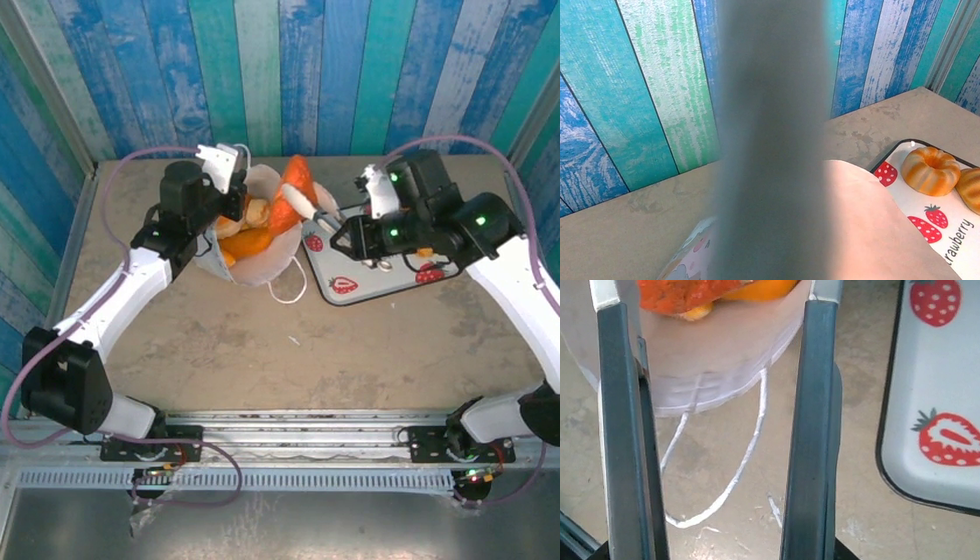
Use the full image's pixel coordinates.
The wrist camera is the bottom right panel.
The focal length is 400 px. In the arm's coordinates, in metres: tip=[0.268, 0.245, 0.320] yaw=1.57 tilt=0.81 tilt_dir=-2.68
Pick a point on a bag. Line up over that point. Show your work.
Bag: pixel (696, 364)
Going straight down, the gripper lands at: (721, 552)
Error right in the picture ≈ -0.122 m
Error up in the picture ≈ 0.136 m
Picture right, in the arm's axes = (cos(yaw), sin(yaw)) = (cos(1.57), sin(1.57)) = (0.001, 1.000)
Picture up, in the arm's axes = (-sin(yaw), cos(yaw)) = (-1.000, 0.001)
Move = error right · picture right + error up · picture up = -0.122 · (0.001, 1.000) + 0.136 · (-1.000, 0.001) = (-0.136, -0.122) m
Target = tip + move = (0.268, 0.245) + (-0.136, -0.122) = (0.132, 0.123) m
Distance to move = √((-0.136)² + (-0.122)²) = 0.183 m
Lined up before moving (within 0.02 m)? 0.183 ≥ 0.02, so no
